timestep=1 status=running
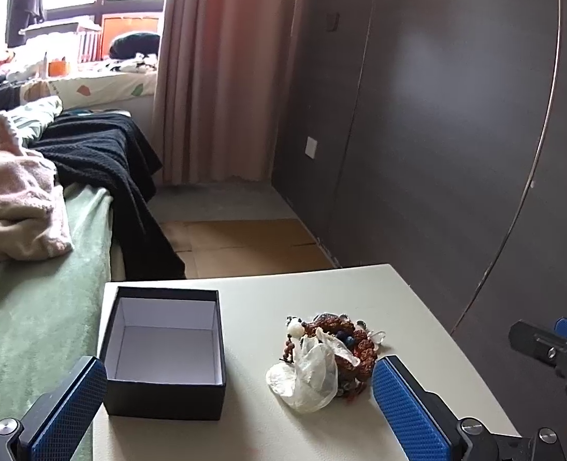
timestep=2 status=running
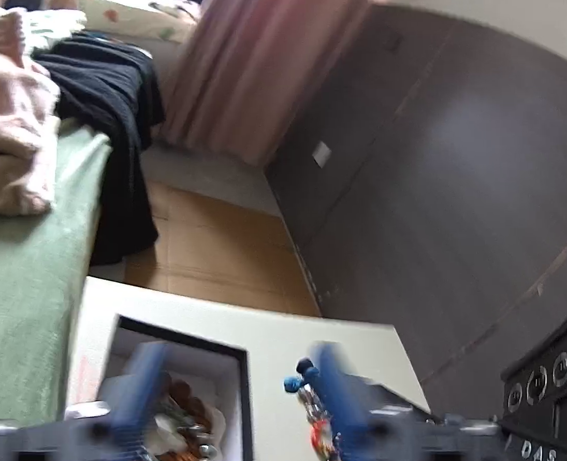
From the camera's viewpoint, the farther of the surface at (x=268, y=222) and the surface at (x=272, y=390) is the surface at (x=268, y=222).
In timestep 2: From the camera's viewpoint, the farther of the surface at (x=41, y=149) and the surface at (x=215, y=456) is the surface at (x=41, y=149).
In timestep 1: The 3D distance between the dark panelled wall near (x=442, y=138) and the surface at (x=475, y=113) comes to 12.9 centimeters.
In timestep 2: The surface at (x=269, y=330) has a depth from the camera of 33.5 centimeters.
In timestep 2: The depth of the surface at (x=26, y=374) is 16.1 centimeters.
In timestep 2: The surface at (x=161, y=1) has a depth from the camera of 116.4 centimeters.
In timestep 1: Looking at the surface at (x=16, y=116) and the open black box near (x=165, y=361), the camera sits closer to the open black box near (x=165, y=361).
